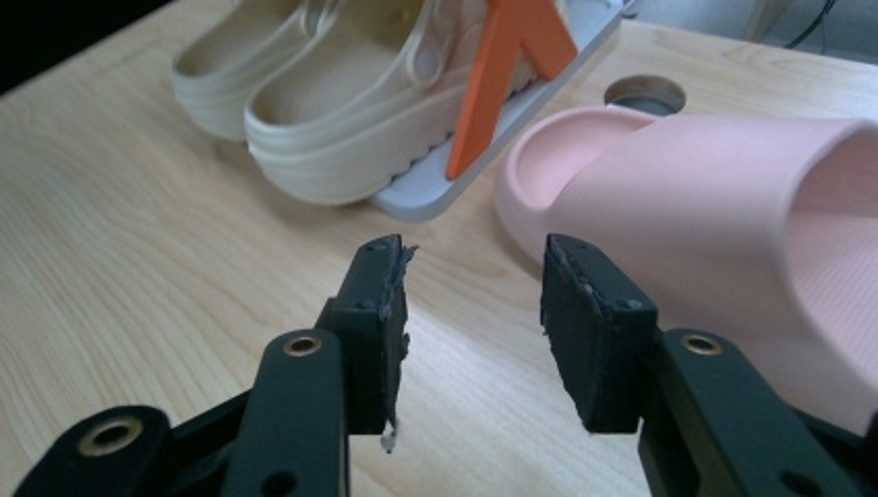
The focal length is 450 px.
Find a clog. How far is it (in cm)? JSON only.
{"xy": [353, 112], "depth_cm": 23.0}
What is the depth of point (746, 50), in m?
0.303
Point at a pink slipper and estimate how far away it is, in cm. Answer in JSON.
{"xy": [723, 203], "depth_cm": 14.7}
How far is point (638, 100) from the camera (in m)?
0.310
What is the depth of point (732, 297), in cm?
15.6
